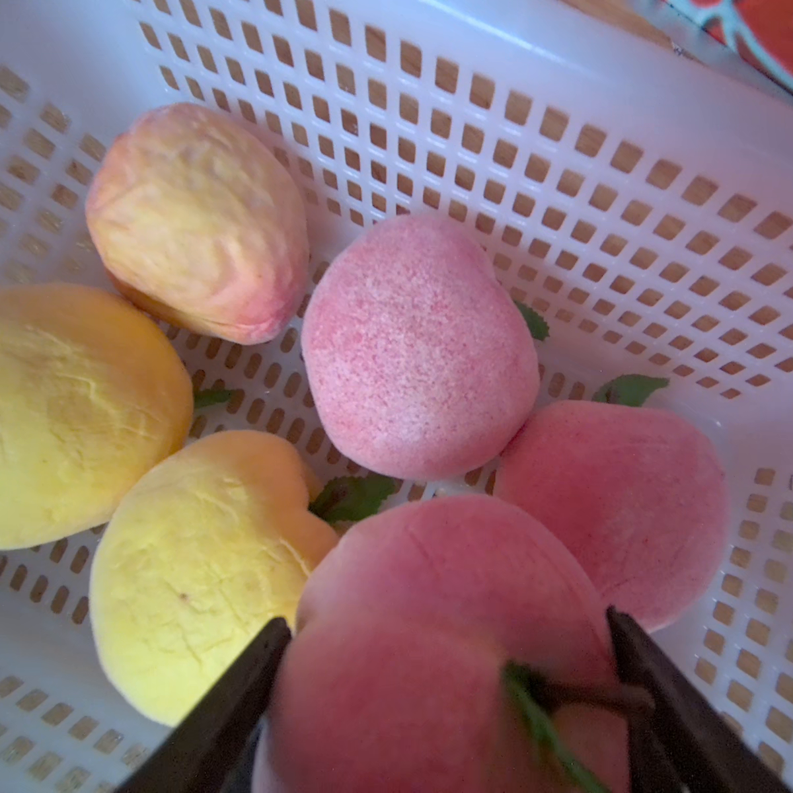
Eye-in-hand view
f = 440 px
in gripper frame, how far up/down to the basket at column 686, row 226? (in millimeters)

69 millimeters up

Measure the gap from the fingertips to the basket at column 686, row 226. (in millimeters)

120 millimeters

